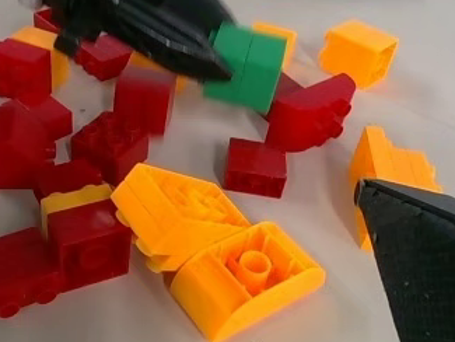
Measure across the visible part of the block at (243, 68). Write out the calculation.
True size: about 4.2 cm
Endpoints: (233, 104), (254, 30)
Size in the image = sqrt((254 - 233)^2 + (104 - 30)^2) = 77 px
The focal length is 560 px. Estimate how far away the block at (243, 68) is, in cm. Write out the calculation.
Depth = focal length * true size / size in the image = 560 * 4.2 / 77 = 30.5 cm
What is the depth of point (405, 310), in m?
0.09
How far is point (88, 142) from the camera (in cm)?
28.1
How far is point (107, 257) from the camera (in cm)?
23.0
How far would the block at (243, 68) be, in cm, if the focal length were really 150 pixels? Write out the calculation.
Depth = focal length * true size / size in the image = 150 * 4.2 / 77 = 8.2 cm
